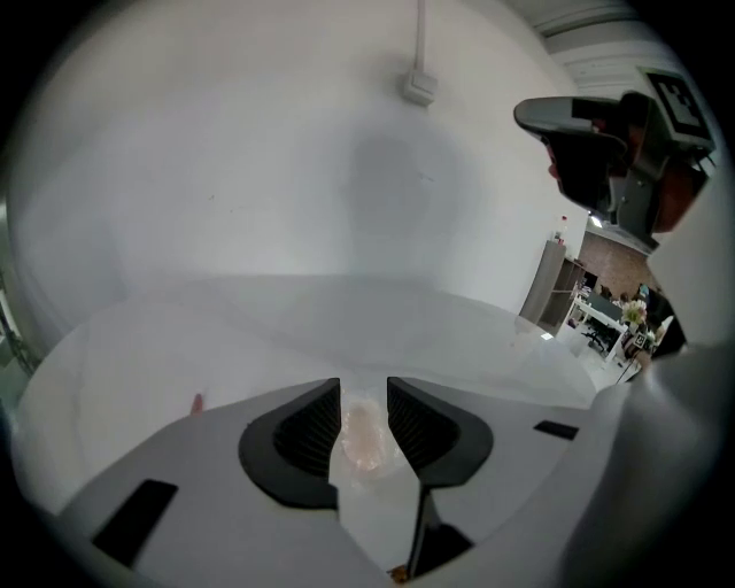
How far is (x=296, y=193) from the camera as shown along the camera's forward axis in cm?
39.1

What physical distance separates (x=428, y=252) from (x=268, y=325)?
1.702 ft

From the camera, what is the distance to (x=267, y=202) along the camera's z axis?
15.02 inches

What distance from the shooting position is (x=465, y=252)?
1.961 feet

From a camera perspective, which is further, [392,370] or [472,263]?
[472,263]

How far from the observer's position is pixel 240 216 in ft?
1.234

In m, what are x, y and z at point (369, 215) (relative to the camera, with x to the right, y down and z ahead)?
(0.014, -0.223, 0.462)

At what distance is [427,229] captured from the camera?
522 mm

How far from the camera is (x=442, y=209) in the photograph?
1.651 ft

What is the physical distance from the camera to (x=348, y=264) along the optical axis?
51.2 cm

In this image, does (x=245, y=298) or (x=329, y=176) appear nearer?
(x=245, y=298)

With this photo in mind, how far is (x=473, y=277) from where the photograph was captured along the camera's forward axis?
0.665m

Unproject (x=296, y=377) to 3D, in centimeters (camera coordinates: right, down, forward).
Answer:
(-7.8, 9.6, 18.3)

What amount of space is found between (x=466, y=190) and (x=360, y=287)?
0.497 m

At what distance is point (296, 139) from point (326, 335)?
18.35 inches

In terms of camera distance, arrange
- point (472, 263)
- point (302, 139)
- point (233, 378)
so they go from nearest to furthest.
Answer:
point (233, 378)
point (302, 139)
point (472, 263)

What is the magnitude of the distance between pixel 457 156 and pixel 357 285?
525 mm
